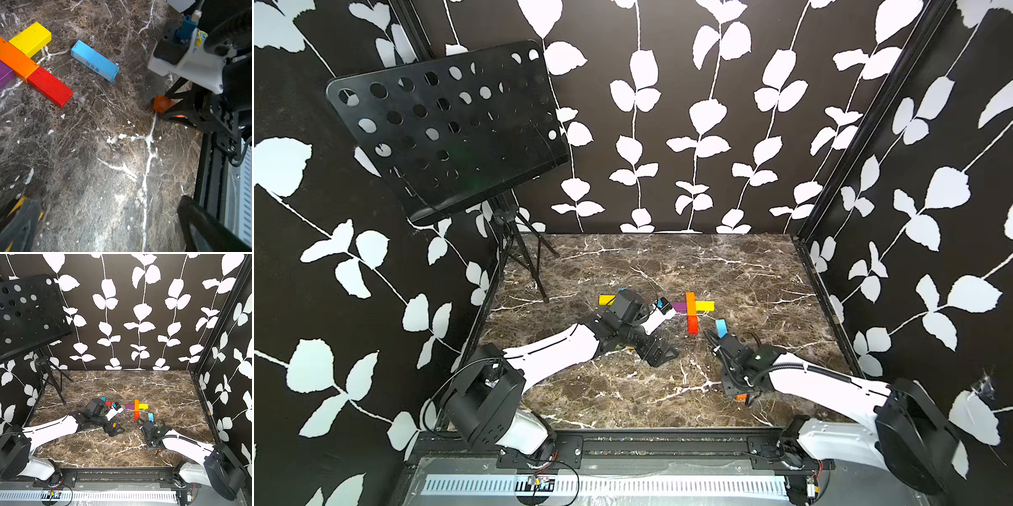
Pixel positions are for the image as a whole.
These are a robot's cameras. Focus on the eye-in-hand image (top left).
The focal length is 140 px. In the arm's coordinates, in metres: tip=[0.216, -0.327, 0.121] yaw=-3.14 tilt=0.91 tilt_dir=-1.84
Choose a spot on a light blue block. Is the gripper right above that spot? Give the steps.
Light blue block: at (94, 60)
Where the gripper would land: (81, 193)
Offset right in the image ≈ 0.008 m
Offset up in the image ≈ 0.198 m
Image right, in the arm's axes = (cos(yaw), sin(yaw)) = (cos(-3.14), sin(-3.14)) = (-1.000, -0.002)
Image up, in the arm's axes = (-sin(yaw), cos(yaw)) = (0.002, -1.000)
Move = offset right × image right + offset up × image up = 0.008 × (-1.000, -0.002) + 0.198 × (0.002, -1.000) = (-0.008, -0.198) m
New position = tip + move = (0.216, -0.327) + (-0.008, -0.198) = (0.208, -0.525) m
Distance to move = √((-0.008)² + (-0.198)²) = 0.198 m
Lined up (within 0.02 m)? 0.198 ≥ 0.02, so no
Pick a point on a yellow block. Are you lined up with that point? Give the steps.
Yellow block: at (30, 39)
Where the gripper would land: (81, 193)
Offset right in the image ≈ -0.095 m
Offset up in the image ≈ 0.205 m
Image right, in the arm's axes = (cos(yaw), sin(yaw)) = (cos(-3.14), sin(-3.14)) = (-1.000, -0.002)
Image up, in the arm's axes = (-sin(yaw), cos(yaw)) = (0.002, -1.000)
Move = offset right × image right + offset up × image up = -0.095 × (-1.000, -0.002) + 0.205 × (0.002, -1.000) = (0.095, -0.205) m
New position = tip + move = (0.216, -0.327) + (0.095, -0.205) = (0.311, -0.532) m
Distance to move = √(0.095² + (-0.205)²) = 0.226 m
Lined up (within 0.02 m)? 0.226 ≥ 0.02, so no
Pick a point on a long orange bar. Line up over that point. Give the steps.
Long orange bar: at (4, 52)
Where the gripper would land: (81, 193)
Offset right in the image ≈ -0.123 m
Offset up in the image ≈ 0.172 m
Image right, in the arm's axes = (cos(yaw), sin(yaw)) = (cos(-3.14), sin(-3.14)) = (-1.000, -0.002)
Image up, in the arm's axes = (-sin(yaw), cos(yaw)) = (0.002, -1.000)
Move = offset right × image right + offset up × image up = -0.123 × (-1.000, -0.002) + 0.172 × (0.002, -1.000) = (0.123, -0.172) m
New position = tip + move = (0.216, -0.327) + (0.123, -0.172) = (0.339, -0.499) m
Distance to move = √(0.123² + (-0.172)²) = 0.211 m
Lined up to begin with (within 0.02 m)? 0.211 ≥ 0.02, so no
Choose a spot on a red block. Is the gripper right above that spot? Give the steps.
Red block: at (49, 87)
Where the gripper would land: (81, 193)
Offset right in the image ≈ -0.057 m
Offset up in the image ≈ 0.134 m
Image right, in the arm's axes = (cos(yaw), sin(yaw)) = (cos(-3.14), sin(-3.14)) = (-1.000, -0.002)
Image up, in the arm's axes = (-sin(yaw), cos(yaw)) = (0.002, -1.000)
Move = offset right × image right + offset up × image up = -0.057 × (-1.000, -0.002) + 0.134 × (0.002, -1.000) = (0.057, -0.134) m
New position = tip + move = (0.216, -0.327) + (0.057, -0.134) = (0.273, -0.461) m
Distance to move = √(0.057² + (-0.134)²) = 0.146 m
Lined up (within 0.02 m)? 0.146 ≥ 0.02, so no
